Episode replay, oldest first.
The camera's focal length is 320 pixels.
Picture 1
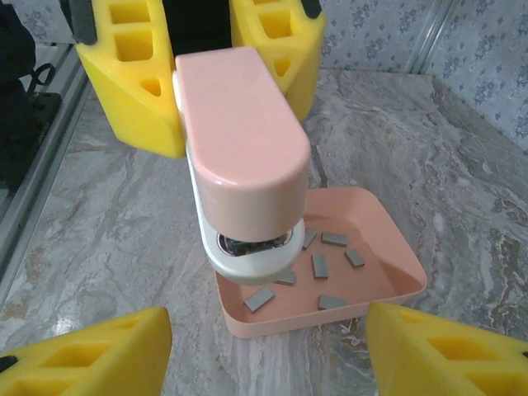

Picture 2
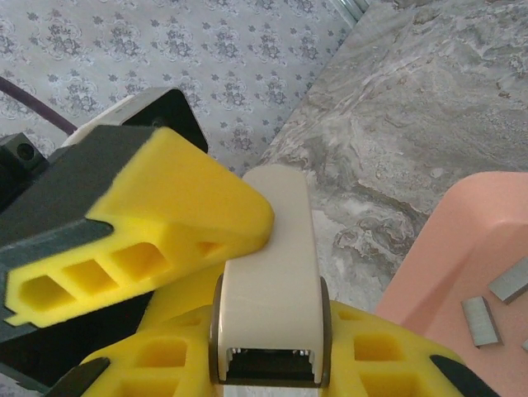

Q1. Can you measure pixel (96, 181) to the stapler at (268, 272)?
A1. about 4.4 cm

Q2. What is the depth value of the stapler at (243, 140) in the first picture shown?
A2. about 5.9 cm

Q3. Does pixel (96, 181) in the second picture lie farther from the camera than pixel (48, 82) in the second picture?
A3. no

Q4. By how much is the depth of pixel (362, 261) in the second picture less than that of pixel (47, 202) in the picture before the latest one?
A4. 6.2 cm

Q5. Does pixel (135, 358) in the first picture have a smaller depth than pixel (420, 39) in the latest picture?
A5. yes

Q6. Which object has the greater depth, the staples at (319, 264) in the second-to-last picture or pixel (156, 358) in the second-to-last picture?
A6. the staples at (319, 264) in the second-to-last picture

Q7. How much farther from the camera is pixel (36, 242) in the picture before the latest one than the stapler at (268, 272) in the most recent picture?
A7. 22.9 cm

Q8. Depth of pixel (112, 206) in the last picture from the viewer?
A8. about 6.3 cm

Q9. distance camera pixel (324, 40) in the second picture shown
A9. about 66.1 cm

